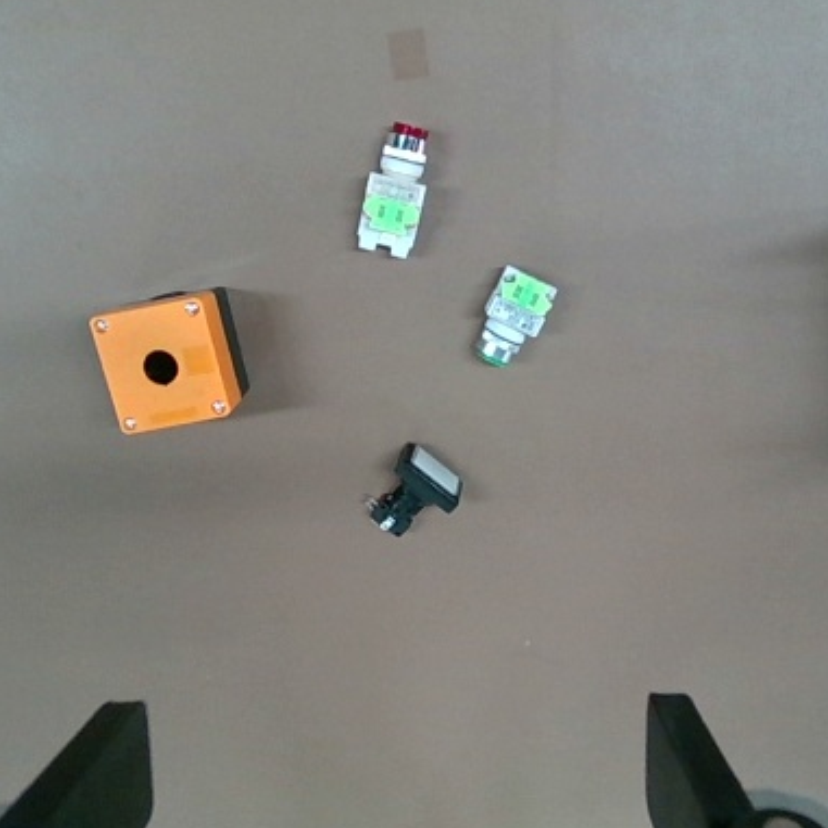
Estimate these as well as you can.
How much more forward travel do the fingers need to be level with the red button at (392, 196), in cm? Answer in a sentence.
The fingertips would come level with the red button at (392, 196) after a forward move of 38.8 cm.

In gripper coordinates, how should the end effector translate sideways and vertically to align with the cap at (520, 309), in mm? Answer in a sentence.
To center the cap at (520, 309) on the tool axis, the gripper moves 52 mm to the right and 86 mm up.

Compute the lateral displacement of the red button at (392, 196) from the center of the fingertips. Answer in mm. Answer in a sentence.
The lateral move that lines the hand up with the red button at (392, 196) is 31 mm to the left.

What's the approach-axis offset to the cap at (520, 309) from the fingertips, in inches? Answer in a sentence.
In the pointing direction, the distance still to close between the jaws and the cap at (520, 309) is 15.8 in.

